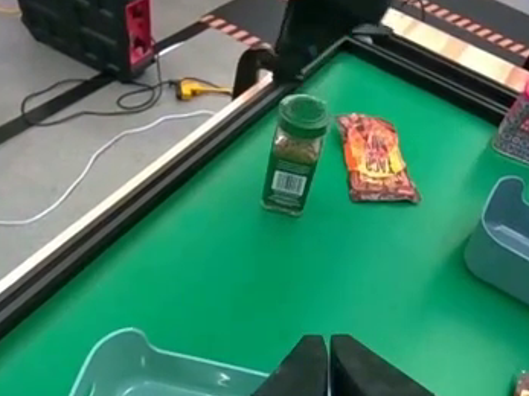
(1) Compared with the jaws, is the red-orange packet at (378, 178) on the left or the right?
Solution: Right, as far as I can tell.
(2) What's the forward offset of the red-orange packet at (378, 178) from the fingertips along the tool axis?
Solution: That'd be 43.3 cm.
